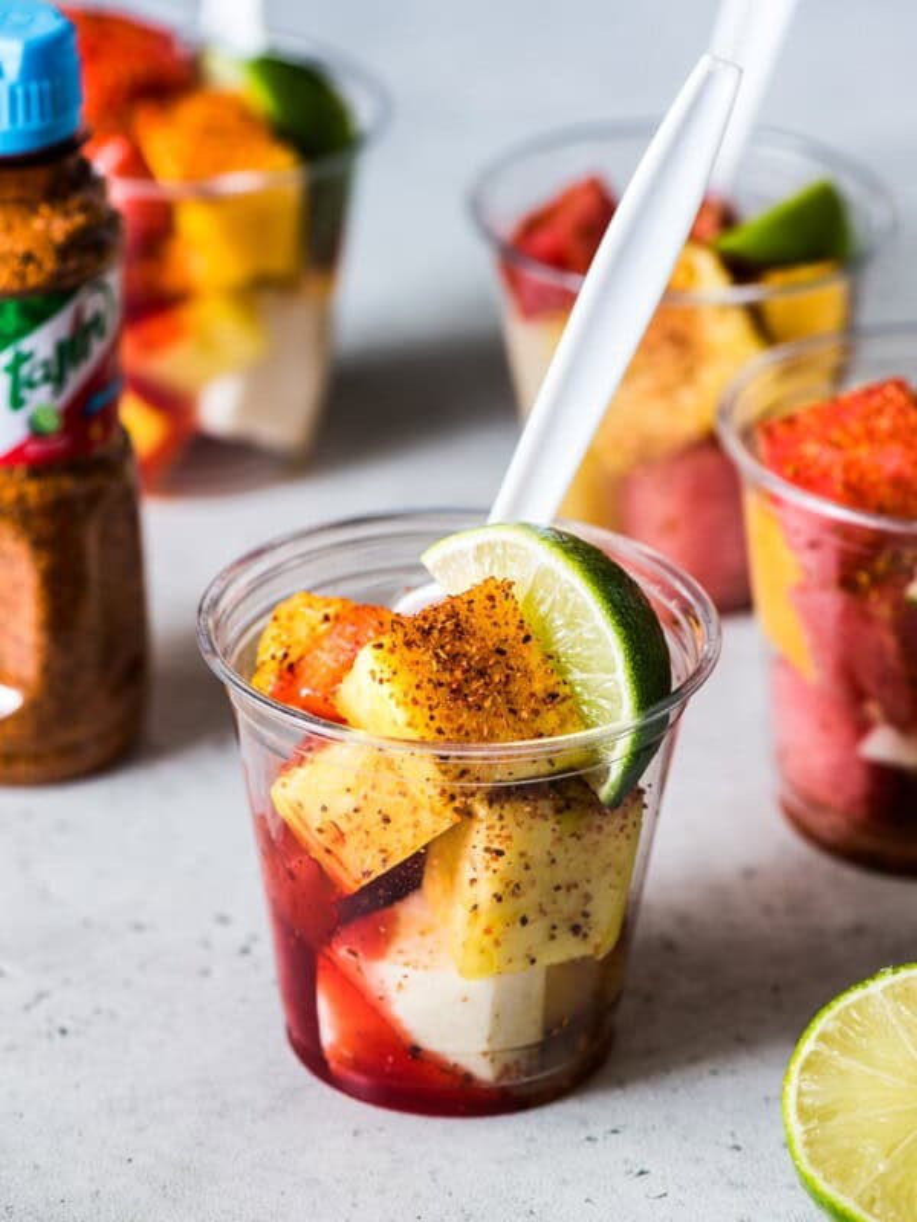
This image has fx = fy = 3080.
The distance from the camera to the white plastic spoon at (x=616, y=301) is 21.8 inches.
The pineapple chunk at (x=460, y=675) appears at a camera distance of 20.3 inches.
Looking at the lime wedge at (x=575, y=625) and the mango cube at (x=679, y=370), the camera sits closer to the lime wedge.
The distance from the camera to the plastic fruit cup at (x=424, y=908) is 20.6 inches.
